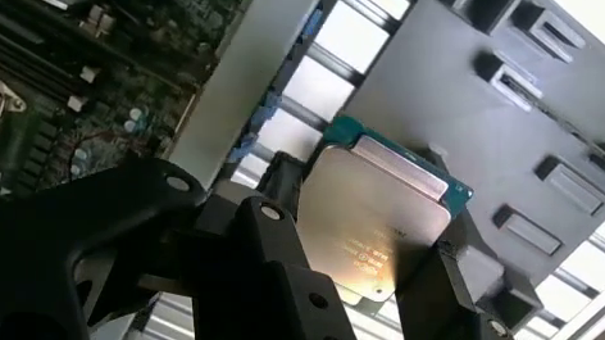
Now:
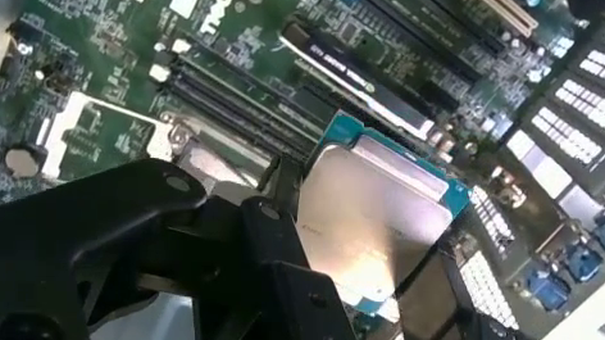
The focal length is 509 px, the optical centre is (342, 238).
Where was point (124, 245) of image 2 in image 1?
on the gripper
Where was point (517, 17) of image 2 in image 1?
out of view
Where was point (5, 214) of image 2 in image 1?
on the gripper
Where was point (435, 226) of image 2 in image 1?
moved
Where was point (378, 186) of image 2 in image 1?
moved
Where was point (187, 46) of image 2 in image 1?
out of view
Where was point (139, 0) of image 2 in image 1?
out of view
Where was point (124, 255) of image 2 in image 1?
on the gripper
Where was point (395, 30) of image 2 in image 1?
out of view
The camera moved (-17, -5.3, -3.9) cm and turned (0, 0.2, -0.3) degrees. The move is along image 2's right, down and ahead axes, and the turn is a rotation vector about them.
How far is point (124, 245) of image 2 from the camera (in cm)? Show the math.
Match in image 1: it moves with the camera, so can't triangulate
Depth: about 8.7 cm
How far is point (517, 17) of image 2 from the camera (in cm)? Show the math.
Match in image 1: out of view, so can't triangulate
Depth: about 28.6 cm
